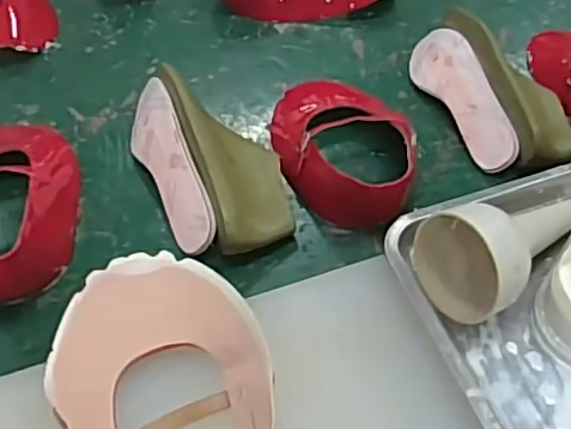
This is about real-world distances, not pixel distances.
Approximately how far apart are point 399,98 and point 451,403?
43.8cm

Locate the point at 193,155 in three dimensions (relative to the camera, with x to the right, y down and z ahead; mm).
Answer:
(-86, -58, 677)

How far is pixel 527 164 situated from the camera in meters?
0.689

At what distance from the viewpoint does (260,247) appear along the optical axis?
0.653 meters

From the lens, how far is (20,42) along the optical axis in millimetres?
886

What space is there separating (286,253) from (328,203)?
2.64 inches

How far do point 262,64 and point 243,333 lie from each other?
452mm

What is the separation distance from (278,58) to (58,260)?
377mm

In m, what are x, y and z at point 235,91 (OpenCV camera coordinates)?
(-0.056, -0.147, 0.823)

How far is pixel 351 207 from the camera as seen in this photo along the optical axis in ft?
2.179

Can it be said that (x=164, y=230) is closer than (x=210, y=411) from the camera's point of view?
No

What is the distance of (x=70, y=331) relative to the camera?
0.534 metres

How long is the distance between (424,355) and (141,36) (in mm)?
607

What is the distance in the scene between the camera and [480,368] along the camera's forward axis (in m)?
0.508

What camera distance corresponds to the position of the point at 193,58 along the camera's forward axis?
869 millimetres

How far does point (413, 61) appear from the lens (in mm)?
837

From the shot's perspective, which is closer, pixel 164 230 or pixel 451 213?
pixel 451 213

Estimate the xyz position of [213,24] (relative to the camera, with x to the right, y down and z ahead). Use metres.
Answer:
(-0.092, -0.255, 0.929)

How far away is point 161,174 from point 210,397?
273mm

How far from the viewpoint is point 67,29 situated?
3.050 ft
